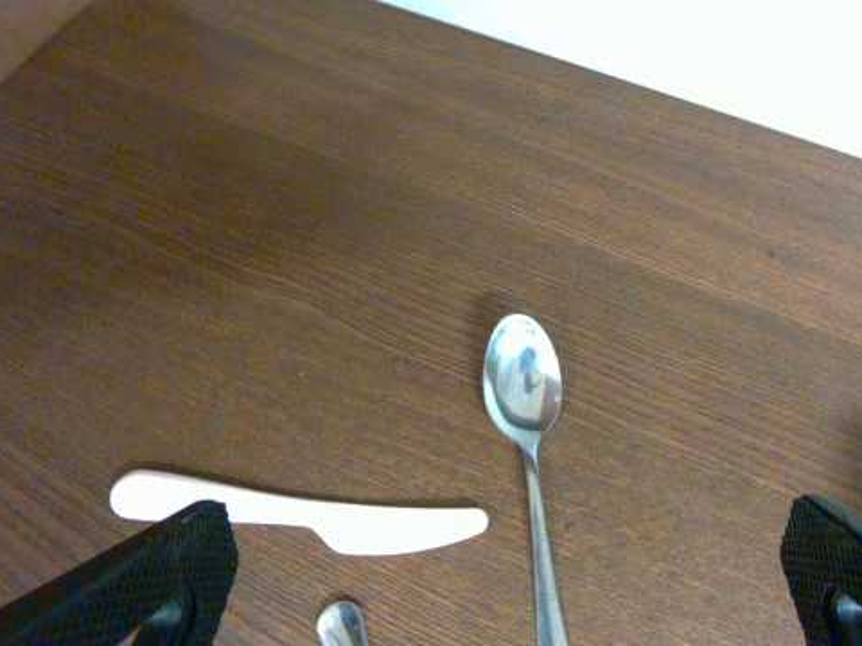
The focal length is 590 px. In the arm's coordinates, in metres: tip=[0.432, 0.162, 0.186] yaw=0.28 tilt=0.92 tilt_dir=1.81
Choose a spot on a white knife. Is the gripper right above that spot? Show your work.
White knife: pixel (365, 530)
Going straight down, the gripper lands at: (487, 586)
Offset right in the picture: about -0.059 m
Offset up in the picture: about 0.024 m
Picture right, in the arm's axes = (cos(yaw), sin(yaw)) = (cos(0.28), sin(0.28)) = (0.961, 0.276)
Picture up, in the arm's axes = (-sin(yaw), cos(yaw)) = (-0.276, 0.961)
Move = offset right * picture right + offset up * picture up = -0.059 * (0.961, 0.276) + 0.024 * (-0.276, 0.961) = (-0.063, 0.007) m
Goal = tip + move = (0.432, 0.162) + (-0.063, 0.007) = (0.369, 0.169) m
Length of the move = sqrt((-0.063)^2 + 0.007^2) = 0.063 m
Lined up (within 0.02 m)? 0.063 >= 0.02, so no
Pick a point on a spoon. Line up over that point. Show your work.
Spoon: pixel (521, 361)
Going straight down, the gripper lands at: (487, 586)
Offset right in the picture: about 0.014 m
Offset up in the picture: about 0.104 m
Picture right, in the arm's axes = (cos(yaw), sin(yaw)) = (cos(0.28), sin(0.28)) = (0.961, 0.276)
Picture up, in the arm's axes = (-sin(yaw), cos(yaw)) = (-0.276, 0.961)
Move = offset right * picture right + offset up * picture up = 0.014 * (0.961, 0.276) + 0.104 * (-0.276, 0.961) = (-0.015, 0.104) m
Goal = tip + move = (0.432, 0.162) + (-0.015, 0.104) = (0.417, 0.266) m
Length of the move = sqrt((-0.015)^2 + 0.104^2) = 0.105 m
Lined up before moving (within 0.02 m)? 0.105 >= 0.02, so no
